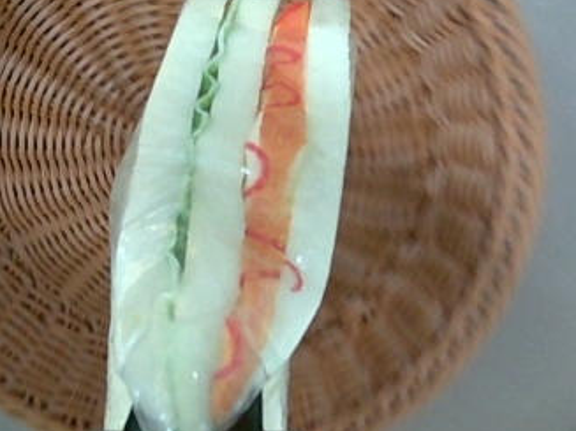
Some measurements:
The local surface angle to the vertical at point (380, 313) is 34°.
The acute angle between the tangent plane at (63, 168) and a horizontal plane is 3°.
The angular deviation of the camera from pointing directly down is 18°.
